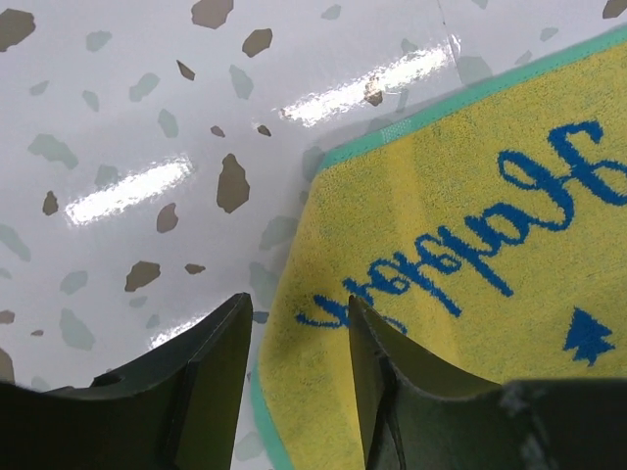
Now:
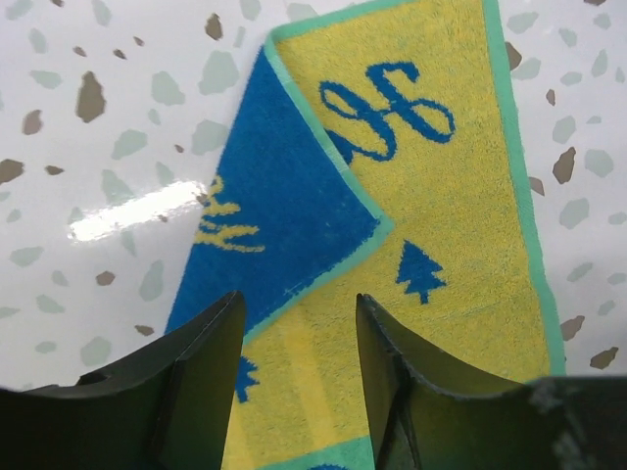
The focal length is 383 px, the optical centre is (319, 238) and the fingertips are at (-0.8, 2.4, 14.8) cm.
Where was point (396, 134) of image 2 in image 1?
[574, 201]
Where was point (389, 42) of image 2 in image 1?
[575, 101]
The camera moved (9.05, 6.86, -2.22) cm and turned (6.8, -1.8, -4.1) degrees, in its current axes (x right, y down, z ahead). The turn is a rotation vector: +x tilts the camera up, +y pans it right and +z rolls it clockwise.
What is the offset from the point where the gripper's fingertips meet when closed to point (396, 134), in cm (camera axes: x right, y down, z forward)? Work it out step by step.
In image 1: (574, 201)
Lens distortion: small
Without the rotation = (574, 201) rotated by (-6.8, 1.8, 4.1) degrees = (592, 265)
Parallax in x = 592 - 396 = 196 px
Pixels from centre = 592 - 319 = 273 px
Depth = (focal length * move right - pixels from centre * move ahead) / parallax = (383 * 9.05 - 273 * (-2.22)) / 196 = (3466.15 - (-606.06)) / 196 = 4072.21 / 196 = 20.8 cm
Right of the camera = (x - centre x) * depth / focal length = (396 - 319) * 20.8 / 383 = 4.2 cm
Down from the camera = (y - centre y) * depth / focal length = (134 - 238) * 20.8 / 383 = -5.6 cm
Offset = (right, down, depth) - fingertips = (4.2, -5.6, 20.8) - (-0.8, 2.4, 14.8) = (5.0, -8.0, 6.0) cm
Would the fingertips close on that exact spot? no
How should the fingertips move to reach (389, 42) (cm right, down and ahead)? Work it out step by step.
In image 1: (575, 101)
Lens distortion: small
Without the rotation = (575, 101) rotated by (-6.8, 1.8, 4.1) degrees = (592, 167)
Parallax in x = 592 - 389 = 203 px
Pixels from centre = 592 - 319 = 273 px
Depth = (focal length * move right - pixels from centre * move ahead) / parallax = (383 * 9.05 - 273 * (-2.22)) / 203 = (3466.15 - (-606.06)) / 203 = 4072.21 / 203 = 20.1 cm
Right of the camera = (x - centre x) * depth / focal length = (389 - 319) * 20.1 / 383 = 3.7 cm
Down from the camera = (y - centre y) * depth / focal length = (42 - 238) * 20.1 / 383 = -10.3 cm
Offset = (right, down, depth) - fingertips = (3.7, -10.3, 20.1) - (-0.8, 2.4, 14.8) = (4.5, -12.7, 5.3) cm
Would the fingertips close on that exact spot? no
